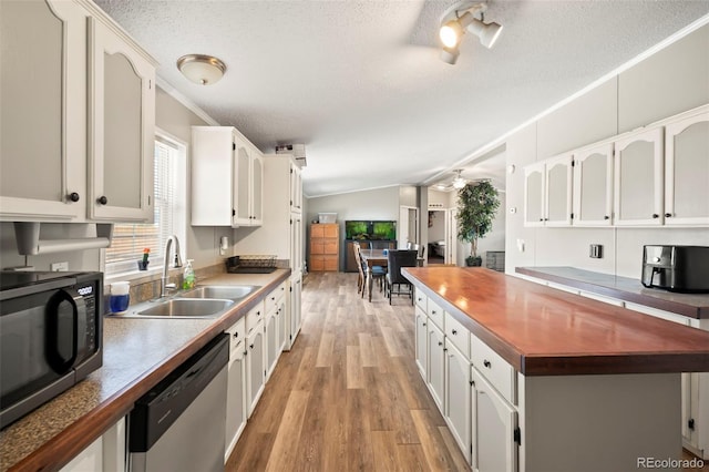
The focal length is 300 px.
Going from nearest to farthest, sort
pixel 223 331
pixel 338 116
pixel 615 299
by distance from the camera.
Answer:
pixel 223 331, pixel 615 299, pixel 338 116

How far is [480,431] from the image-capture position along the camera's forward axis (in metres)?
1.41

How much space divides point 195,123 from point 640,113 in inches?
138

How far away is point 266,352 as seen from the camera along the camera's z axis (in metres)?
2.44

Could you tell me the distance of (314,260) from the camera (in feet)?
30.8

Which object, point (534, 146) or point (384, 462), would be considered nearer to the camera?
point (384, 462)

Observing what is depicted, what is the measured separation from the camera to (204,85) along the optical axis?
2.17 m

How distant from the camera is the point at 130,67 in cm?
126

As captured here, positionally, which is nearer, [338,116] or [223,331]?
[223,331]

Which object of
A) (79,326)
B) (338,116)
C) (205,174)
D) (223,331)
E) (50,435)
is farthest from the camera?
(338,116)

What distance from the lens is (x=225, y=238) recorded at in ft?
9.88

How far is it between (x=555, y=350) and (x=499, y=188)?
362 inches

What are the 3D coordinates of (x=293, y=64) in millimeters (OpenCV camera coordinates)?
(-402, -1120, 1994)

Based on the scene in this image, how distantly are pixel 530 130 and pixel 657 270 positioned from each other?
2208 millimetres

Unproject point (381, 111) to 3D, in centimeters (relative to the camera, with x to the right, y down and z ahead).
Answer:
(26, -121, 295)

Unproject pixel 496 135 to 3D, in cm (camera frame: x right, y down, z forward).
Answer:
(191, -135, 409)

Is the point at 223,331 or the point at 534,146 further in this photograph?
the point at 534,146

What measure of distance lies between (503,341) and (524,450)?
1.18 feet

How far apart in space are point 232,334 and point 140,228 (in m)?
1.01

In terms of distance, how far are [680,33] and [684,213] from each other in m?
1.18

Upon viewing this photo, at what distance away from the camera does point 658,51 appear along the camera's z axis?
212 centimetres

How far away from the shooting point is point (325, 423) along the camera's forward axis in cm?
209

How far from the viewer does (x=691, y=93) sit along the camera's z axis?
1967 mm
